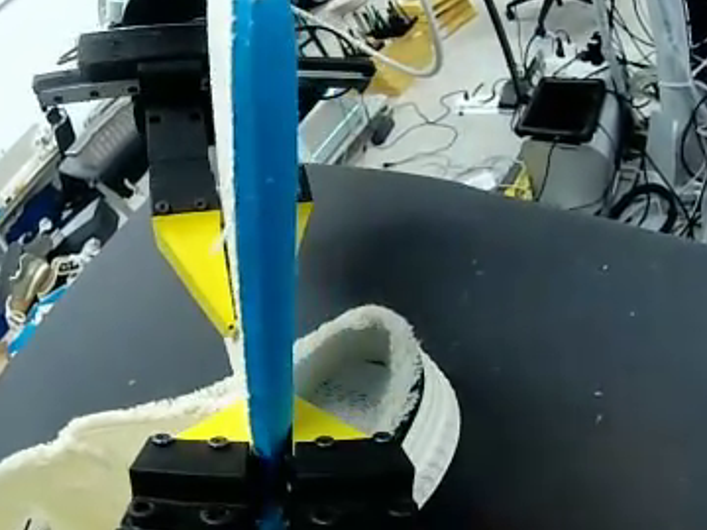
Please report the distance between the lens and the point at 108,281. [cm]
The depth is 42.4 centimetres.

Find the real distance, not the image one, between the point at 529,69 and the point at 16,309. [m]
Roughly 2.083 metres.

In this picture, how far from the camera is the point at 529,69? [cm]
Its depth is about 151.1 centimetres.

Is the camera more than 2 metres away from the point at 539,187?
no

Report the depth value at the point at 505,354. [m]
About 0.176 metres.

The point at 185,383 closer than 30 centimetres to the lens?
yes

